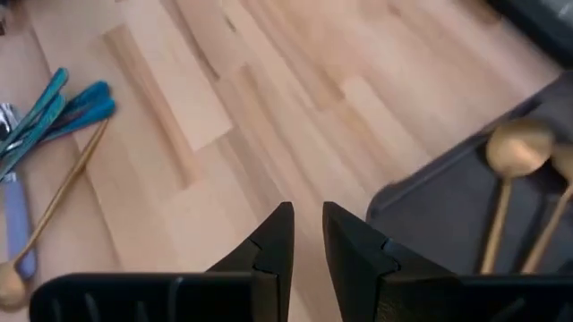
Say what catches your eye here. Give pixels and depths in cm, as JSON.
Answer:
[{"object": "dark bin", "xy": [438, 223], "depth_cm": 21.2}]

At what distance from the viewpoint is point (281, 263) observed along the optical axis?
0.208 ft

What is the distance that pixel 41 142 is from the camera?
0.273 meters

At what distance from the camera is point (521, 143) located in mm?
200

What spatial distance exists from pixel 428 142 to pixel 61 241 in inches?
12.38

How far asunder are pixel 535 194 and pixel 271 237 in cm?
22.9

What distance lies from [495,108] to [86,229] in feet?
1.156

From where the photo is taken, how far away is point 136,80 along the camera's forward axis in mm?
282

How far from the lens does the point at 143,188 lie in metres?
0.248

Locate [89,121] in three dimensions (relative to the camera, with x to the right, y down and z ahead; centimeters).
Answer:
(-18.4, -3.9, 27.1)

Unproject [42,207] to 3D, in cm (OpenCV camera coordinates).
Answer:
(-21.4, 3.9, 25.5)

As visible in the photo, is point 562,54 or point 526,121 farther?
point 562,54

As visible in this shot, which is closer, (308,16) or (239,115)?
(239,115)

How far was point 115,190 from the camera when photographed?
0.823 feet

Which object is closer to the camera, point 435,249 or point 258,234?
point 258,234

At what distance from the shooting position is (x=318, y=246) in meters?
0.218

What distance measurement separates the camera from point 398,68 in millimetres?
253

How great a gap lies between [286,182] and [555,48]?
24.2cm
